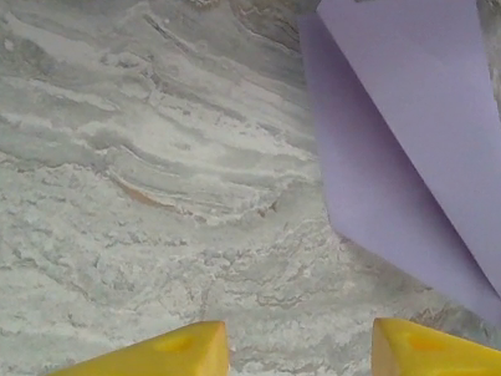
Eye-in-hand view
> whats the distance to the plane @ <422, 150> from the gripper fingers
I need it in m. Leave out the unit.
0.153
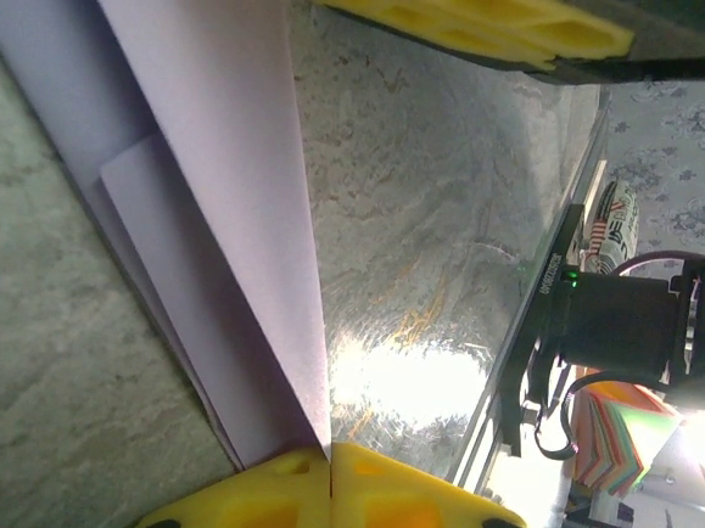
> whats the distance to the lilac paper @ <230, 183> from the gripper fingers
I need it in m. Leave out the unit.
0.058
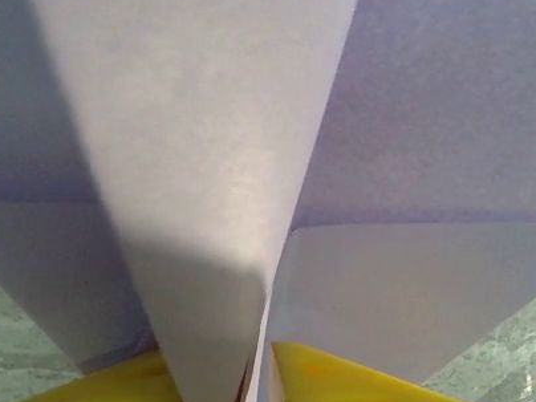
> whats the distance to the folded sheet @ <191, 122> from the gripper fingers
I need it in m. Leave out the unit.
0.045
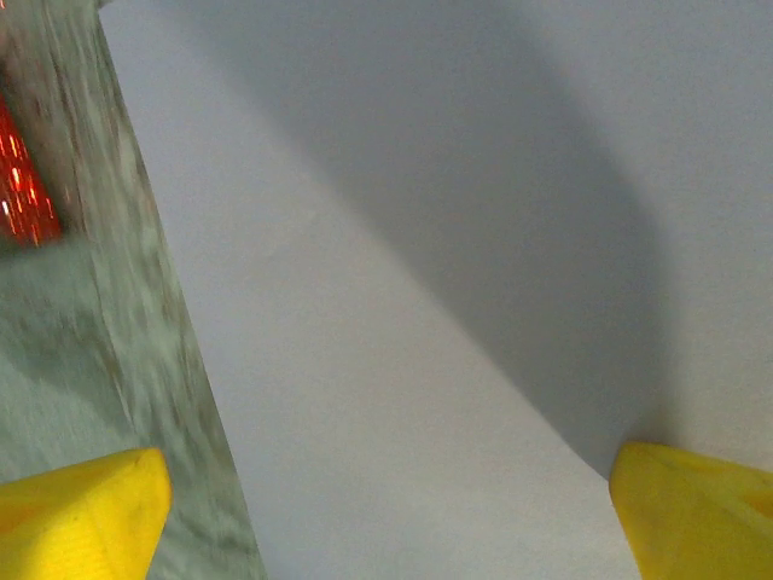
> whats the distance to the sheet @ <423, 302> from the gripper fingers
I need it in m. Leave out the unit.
0.035
